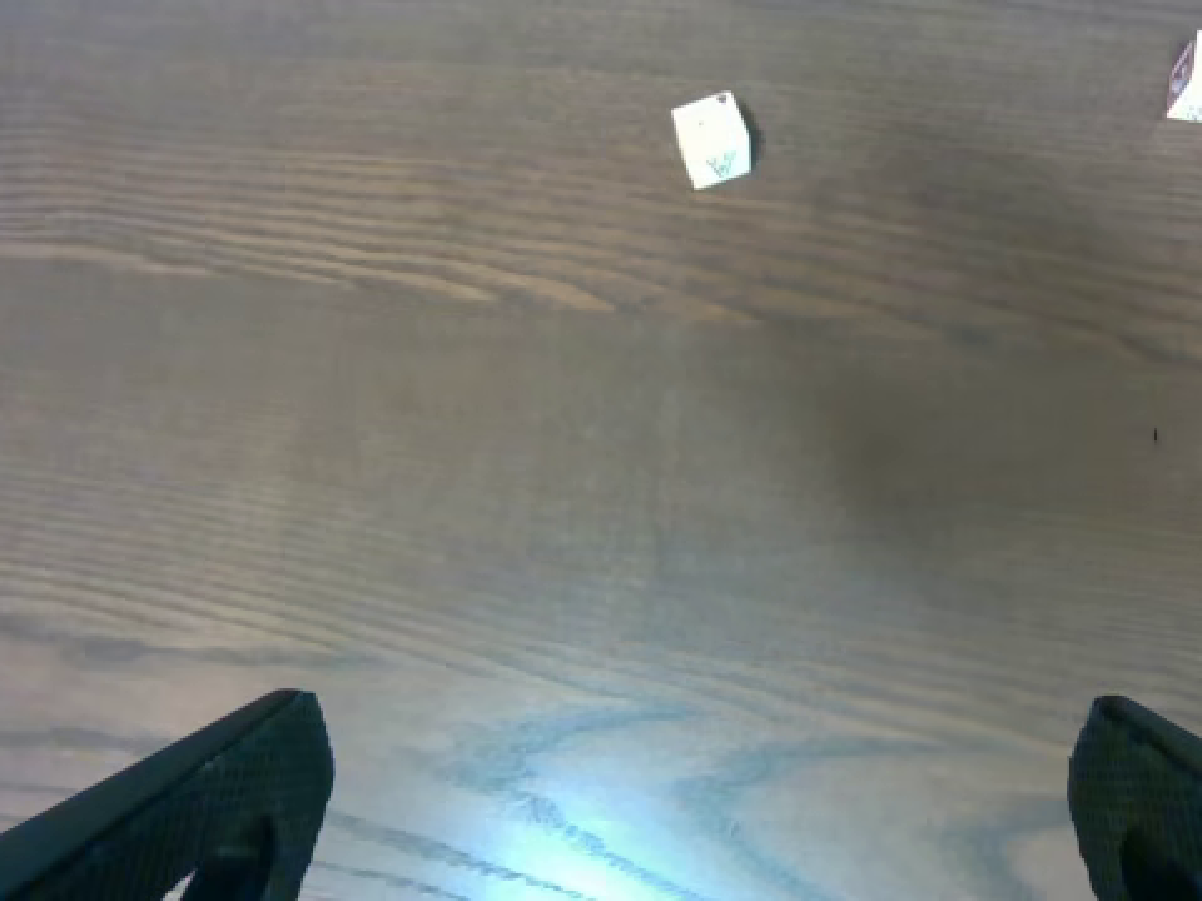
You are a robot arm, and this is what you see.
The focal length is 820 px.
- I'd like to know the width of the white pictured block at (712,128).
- Looks like 3.4 cm.
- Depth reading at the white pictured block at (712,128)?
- Roughly 39.2 cm from the viewpoint.
